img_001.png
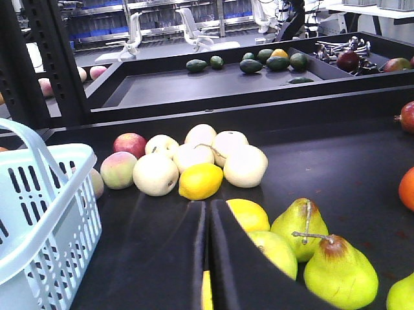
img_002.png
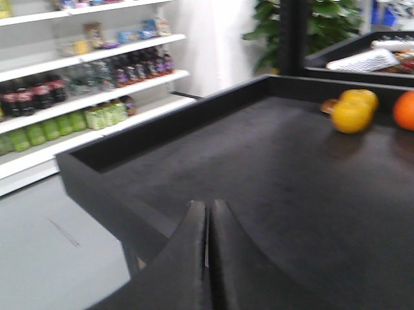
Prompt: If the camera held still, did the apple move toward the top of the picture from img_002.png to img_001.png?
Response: No

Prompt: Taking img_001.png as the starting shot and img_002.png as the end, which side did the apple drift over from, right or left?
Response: Left

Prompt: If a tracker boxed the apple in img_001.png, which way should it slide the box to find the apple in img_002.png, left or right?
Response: Right

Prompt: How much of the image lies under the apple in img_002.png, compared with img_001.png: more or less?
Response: More

